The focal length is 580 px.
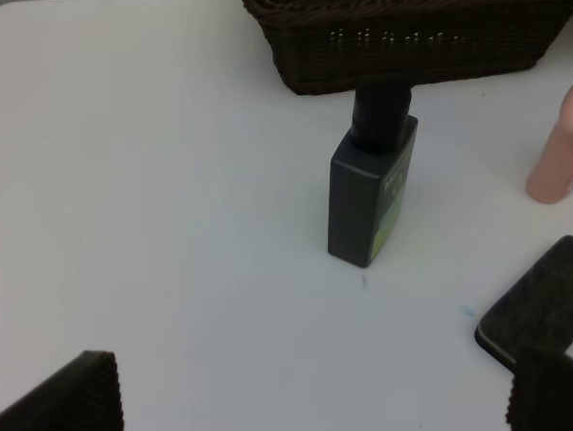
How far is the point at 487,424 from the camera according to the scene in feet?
1.172

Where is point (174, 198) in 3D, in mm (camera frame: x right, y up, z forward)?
(-90, 14, 471)

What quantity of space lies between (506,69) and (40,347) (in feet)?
1.497

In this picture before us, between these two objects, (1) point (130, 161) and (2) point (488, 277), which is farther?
(1) point (130, 161)

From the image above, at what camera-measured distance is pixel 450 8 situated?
456mm

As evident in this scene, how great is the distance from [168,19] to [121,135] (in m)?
0.165

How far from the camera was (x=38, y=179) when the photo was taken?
485 millimetres

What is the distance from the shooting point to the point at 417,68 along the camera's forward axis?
524 mm

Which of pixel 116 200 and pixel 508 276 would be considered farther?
pixel 116 200

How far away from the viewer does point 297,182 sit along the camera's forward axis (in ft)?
1.565

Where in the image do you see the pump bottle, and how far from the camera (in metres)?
(370, 198), 0.353 metres

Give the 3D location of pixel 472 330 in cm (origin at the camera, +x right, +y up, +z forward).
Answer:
(12.6, -7.8, 39.4)

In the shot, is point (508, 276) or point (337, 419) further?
point (508, 276)

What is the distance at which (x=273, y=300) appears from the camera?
0.412 meters

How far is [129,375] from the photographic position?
381mm

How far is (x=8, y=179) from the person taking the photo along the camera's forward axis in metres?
0.486

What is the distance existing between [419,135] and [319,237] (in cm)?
13.9

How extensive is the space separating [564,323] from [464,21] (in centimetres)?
25.5

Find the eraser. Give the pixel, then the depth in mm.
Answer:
(549,299), 390 mm
